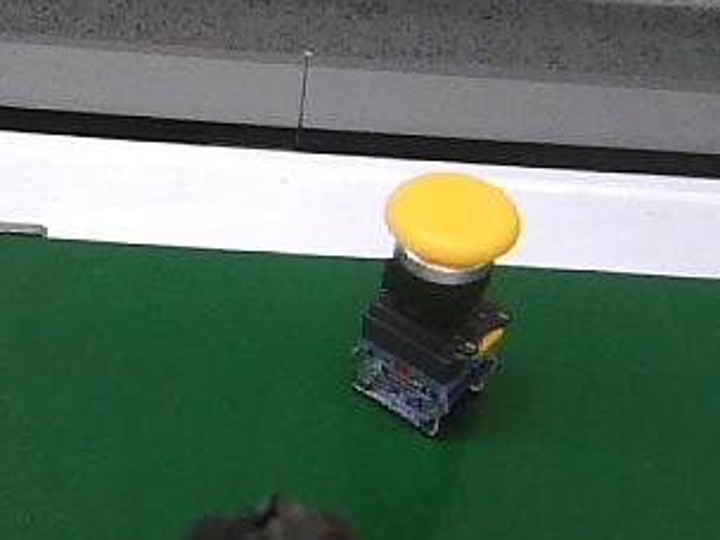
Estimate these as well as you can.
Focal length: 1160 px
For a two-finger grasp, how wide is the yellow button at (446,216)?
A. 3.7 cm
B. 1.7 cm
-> A.
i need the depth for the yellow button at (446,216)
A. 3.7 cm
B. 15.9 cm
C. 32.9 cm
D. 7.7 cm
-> C.
